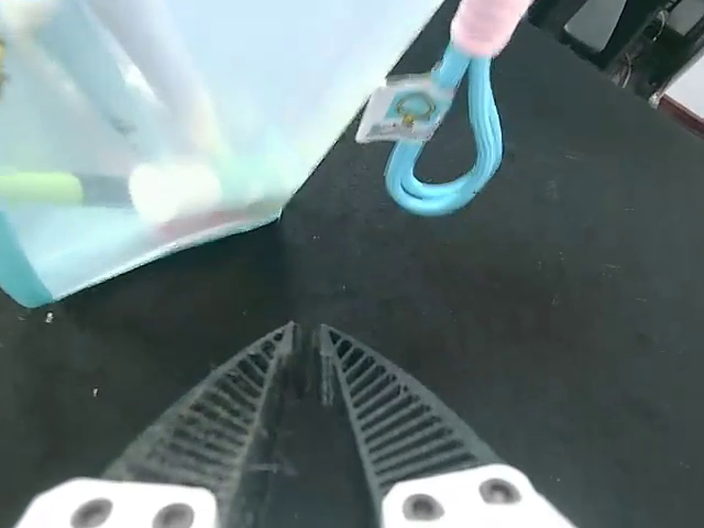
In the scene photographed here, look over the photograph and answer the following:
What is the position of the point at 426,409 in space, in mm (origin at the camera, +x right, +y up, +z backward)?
(16, -30, -99)

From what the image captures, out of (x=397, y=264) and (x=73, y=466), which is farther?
(x=397, y=264)

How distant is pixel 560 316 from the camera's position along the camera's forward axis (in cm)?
26.6

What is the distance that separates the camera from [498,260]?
0.897 ft

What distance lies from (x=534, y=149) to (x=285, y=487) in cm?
24.1

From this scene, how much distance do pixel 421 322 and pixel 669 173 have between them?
20.7 centimetres

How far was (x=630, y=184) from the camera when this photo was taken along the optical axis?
0.315 meters

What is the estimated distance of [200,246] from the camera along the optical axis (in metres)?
0.245

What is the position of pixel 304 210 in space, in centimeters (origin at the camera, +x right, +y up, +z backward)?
(-2.2, 2.6, -26.4)

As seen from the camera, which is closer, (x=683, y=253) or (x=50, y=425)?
(x=50, y=425)

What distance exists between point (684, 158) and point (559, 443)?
221 millimetres

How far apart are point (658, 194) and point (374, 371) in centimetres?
28.5

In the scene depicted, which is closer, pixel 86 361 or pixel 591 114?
pixel 86 361

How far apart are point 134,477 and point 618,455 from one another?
0.776ft

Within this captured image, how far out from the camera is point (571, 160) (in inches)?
12.36

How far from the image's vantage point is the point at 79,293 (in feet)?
0.736

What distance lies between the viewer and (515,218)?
0.287 m

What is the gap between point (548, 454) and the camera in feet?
0.769

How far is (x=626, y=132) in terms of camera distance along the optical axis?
1.093ft

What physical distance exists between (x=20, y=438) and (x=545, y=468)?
22.5cm

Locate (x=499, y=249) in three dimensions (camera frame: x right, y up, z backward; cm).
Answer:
(8.5, 0.6, -27.6)
